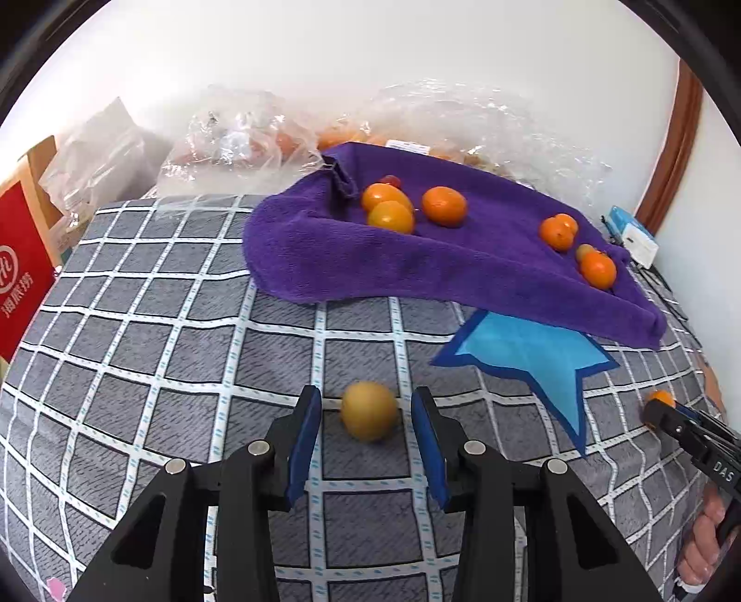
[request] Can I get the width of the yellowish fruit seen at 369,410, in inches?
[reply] 0.9
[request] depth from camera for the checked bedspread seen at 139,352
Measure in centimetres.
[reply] 12.0
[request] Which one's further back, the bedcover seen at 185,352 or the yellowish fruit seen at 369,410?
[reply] bedcover
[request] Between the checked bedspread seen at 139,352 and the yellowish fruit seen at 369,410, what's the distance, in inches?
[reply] 5.1
